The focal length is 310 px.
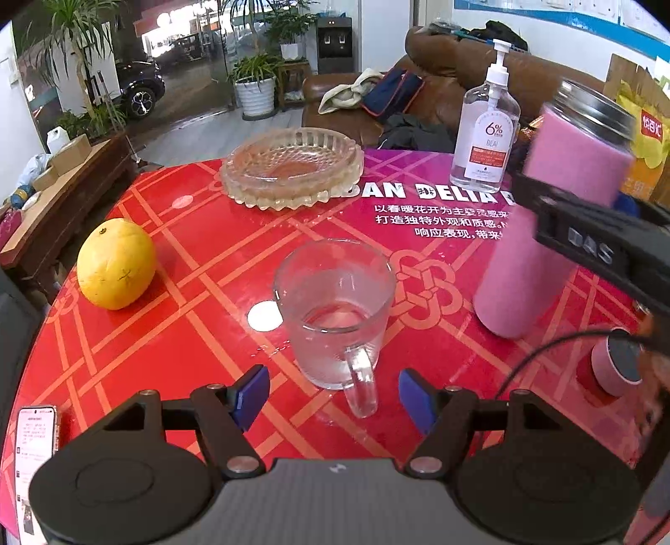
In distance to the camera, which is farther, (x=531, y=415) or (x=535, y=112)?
(x=535, y=112)

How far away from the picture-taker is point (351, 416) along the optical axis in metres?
0.219

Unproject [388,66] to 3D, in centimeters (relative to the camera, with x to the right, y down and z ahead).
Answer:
(47.8, -213.1, 228.5)

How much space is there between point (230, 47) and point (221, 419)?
3.545m

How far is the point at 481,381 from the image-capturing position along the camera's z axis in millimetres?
231

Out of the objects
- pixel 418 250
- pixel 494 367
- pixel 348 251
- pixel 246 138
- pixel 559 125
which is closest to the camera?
pixel 559 125

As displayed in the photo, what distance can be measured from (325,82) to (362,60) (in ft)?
3.250

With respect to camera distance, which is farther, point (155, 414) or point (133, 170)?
point (133, 170)

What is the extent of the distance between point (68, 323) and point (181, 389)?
0.199 metres

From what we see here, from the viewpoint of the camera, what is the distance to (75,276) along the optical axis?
0.314 metres

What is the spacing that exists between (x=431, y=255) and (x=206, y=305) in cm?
23.5

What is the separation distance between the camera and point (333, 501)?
4.9 cm

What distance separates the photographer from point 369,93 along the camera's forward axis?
1.433 m

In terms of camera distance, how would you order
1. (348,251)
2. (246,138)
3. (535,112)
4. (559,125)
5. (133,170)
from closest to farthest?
(559,125) → (348,251) → (535,112) → (133,170) → (246,138)

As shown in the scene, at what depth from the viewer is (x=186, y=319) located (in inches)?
10.79

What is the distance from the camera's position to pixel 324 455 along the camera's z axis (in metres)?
0.200

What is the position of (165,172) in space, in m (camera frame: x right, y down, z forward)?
(-0.309, -0.227, 0.470)

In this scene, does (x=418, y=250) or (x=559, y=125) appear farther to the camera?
(x=418, y=250)

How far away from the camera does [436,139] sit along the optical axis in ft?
2.873

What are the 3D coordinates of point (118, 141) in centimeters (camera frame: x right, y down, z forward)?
(-153.5, -110.4, 160.0)

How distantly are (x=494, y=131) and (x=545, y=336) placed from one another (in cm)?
25.6

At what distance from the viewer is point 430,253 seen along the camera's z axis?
0.320m

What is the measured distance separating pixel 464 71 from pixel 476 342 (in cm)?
118.3
